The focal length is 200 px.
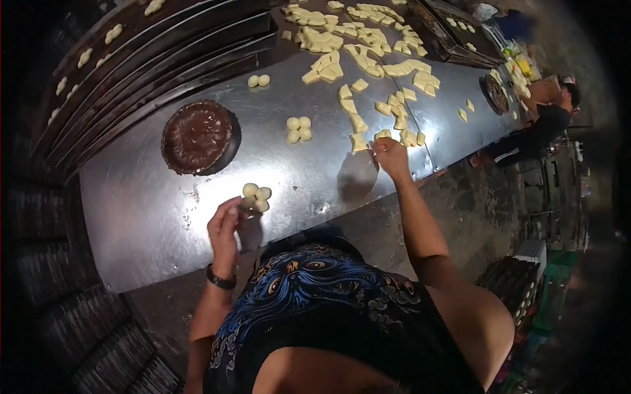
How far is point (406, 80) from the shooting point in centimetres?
57.1

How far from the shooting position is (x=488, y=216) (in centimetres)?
152.8

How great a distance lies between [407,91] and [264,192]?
54.2 cm

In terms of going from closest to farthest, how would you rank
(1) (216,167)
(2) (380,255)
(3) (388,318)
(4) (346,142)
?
(3) (388,318), (1) (216,167), (4) (346,142), (2) (380,255)

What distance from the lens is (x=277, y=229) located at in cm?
46.8

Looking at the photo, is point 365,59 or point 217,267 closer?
point 217,267

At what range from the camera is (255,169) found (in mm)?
468

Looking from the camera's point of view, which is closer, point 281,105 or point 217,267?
point 217,267

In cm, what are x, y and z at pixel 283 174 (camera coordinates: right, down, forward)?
(-8.5, -4.4, 47.9)

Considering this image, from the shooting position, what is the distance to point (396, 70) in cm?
56.7

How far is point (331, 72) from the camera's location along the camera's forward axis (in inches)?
20.19

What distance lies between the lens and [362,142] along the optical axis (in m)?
0.507

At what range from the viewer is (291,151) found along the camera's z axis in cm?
48.9

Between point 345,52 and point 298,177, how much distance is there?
17.27 inches

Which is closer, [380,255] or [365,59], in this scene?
[365,59]

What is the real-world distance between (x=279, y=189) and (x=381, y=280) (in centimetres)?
32.5

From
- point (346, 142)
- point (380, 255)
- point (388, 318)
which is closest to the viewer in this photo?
point (388, 318)

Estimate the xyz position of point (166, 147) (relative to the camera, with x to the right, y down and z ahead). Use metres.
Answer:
(-0.352, -0.105, 0.361)

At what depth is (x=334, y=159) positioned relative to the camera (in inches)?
19.93

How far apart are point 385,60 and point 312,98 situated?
331mm

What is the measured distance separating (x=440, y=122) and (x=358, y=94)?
325 mm

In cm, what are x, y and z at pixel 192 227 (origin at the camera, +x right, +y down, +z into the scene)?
(-31.3, 8.6, 42.2)

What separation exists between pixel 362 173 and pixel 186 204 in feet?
1.501
